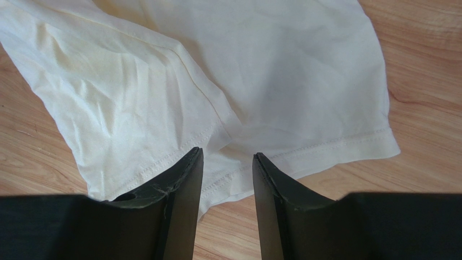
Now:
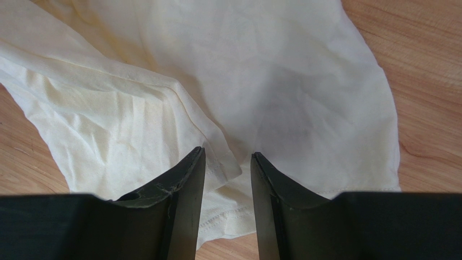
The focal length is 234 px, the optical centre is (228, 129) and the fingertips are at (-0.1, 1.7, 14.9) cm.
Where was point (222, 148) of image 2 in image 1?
[225, 109]
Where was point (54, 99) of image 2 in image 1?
[63, 64]
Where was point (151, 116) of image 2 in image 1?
[155, 82]
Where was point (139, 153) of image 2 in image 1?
[145, 120]
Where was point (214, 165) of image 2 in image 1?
[217, 125]
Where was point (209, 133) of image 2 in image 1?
[211, 95]
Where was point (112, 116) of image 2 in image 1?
[117, 83]
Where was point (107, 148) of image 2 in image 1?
[112, 119]
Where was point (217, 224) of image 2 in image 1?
[223, 185]
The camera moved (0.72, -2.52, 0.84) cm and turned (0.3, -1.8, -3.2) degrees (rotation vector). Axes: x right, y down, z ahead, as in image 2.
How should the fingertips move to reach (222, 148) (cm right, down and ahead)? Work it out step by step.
Match in image 1: (225, 109)
Lens distortion: small
With the camera's turn undone = (225, 109) rotated by (-0.3, 1.8, 3.2) degrees = (233, 110)
Parallax in y = 110 - 148 = -38 px
Pixels from centre = 110 - 129 = -19 px
Depth = (focal length * move down - pixels from centre * move ahead) / parallax = (234 * (-2.52) - (-19) * 0.84) / (-38) = (-589.68 - (-15.96)) / (-38) = -573.72 / (-38) = 15.1 cm
Right of the camera = (x - centre x) * depth / focal length = (222 - 228) * 15.1 / 234 = -0.4 cm
Down from the camera = (y - centre y) * depth / focal length = (148 - 129) * 15.1 / 234 = 1.2 cm
From the fingertips = (right, down, depth) - fingertips = (-0.4, 1.2, 15.1) - (-0.1, 1.7, 14.9) = (-0.3, -0.5, 0.2) cm
Between the fingers? yes
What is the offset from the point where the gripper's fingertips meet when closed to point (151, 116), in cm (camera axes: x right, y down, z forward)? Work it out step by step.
Match in image 1: (155, 82)
Lens distortion: small
With the camera's turn undone = (155, 82) rotated by (-0.3, 1.8, 3.2) degrees = (166, 80)
Parallax in y = 80 - 116 = -36 px
Pixels from centre = 80 - 129 = -49 px
Depth = (focal length * move down - pixels from centre * move ahead) / parallax = (234 * (-2.52) - (-49) * 0.84) / (-36) = (-589.68 - (-41.16)) / (-36) = -548.52 / (-36) = 15.2 cm
Right of the camera = (x - centre x) * depth / focal length = (151 - 228) * 15.2 / 234 = -5.0 cm
Down from the camera = (y - centre y) * depth / focal length = (116 - 129) * 15.2 / 234 = -0.8 cm
From the fingertips = (right, down, depth) - fingertips = (-5.0, -0.8, 15.2) - (-0.1, 1.7, 14.9) = (-4.9, -2.5, 0.3) cm
Between the fingers? no
